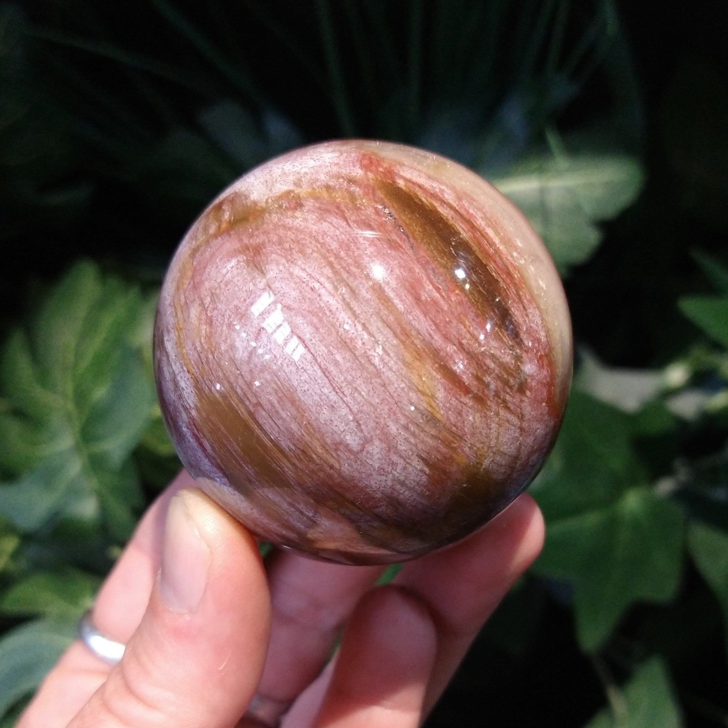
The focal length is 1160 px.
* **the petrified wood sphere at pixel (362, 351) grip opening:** 0.055 meters
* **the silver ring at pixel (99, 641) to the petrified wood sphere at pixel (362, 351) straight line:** 0.085 meters
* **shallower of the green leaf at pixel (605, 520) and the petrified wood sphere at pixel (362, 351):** The petrified wood sphere
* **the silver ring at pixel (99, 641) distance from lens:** 0.200 meters
